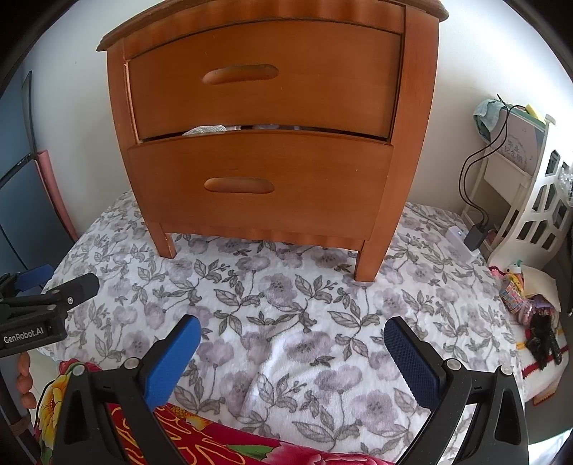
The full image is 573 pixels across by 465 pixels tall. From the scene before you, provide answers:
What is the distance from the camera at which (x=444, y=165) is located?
535 mm

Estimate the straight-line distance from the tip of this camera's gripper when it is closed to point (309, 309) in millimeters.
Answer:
249

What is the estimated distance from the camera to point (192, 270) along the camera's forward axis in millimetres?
420

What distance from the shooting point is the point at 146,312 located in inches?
13.47

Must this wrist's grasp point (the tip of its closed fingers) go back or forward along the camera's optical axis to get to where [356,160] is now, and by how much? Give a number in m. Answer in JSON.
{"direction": "forward", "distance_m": 0.110}

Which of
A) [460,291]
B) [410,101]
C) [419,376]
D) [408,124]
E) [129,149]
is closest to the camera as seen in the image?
[419,376]

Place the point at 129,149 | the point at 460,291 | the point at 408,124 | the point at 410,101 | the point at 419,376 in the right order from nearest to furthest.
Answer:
the point at 419,376
the point at 410,101
the point at 408,124
the point at 129,149
the point at 460,291

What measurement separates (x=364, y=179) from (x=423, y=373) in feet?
0.783

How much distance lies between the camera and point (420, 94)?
0.575 feet

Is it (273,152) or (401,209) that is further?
(401,209)

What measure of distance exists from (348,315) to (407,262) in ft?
0.667

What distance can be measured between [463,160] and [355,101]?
0.580 m

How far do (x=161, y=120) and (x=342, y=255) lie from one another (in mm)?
426

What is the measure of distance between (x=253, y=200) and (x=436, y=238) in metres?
0.505

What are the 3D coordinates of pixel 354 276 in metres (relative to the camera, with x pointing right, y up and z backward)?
(0.125, -0.048, -0.412)

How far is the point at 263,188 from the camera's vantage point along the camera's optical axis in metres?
0.284

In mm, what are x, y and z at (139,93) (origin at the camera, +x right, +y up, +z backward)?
(-228, 241, -207)

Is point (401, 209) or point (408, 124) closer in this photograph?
point (408, 124)

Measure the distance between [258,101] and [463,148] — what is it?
0.657 metres

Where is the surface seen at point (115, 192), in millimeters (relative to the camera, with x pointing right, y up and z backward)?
(-873, 299, -810)

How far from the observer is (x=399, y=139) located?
22.4cm

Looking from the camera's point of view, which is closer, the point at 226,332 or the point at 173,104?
the point at 173,104

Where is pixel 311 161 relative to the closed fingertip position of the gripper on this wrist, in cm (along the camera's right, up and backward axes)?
(2.4, 14.6, -11.9)

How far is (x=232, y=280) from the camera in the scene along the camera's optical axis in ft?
1.339

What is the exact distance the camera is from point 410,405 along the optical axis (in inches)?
9.29

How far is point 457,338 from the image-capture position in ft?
1.005

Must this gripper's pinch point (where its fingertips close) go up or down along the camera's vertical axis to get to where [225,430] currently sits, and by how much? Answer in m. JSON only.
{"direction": "down", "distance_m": 0.156}
